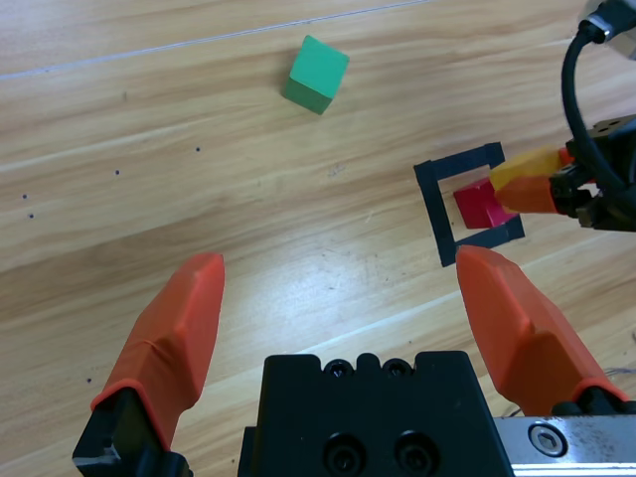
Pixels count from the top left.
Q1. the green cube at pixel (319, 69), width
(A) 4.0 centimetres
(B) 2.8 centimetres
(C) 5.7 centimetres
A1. (A)

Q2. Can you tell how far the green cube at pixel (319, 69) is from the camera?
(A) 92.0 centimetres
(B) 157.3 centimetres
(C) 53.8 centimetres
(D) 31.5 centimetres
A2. (D)

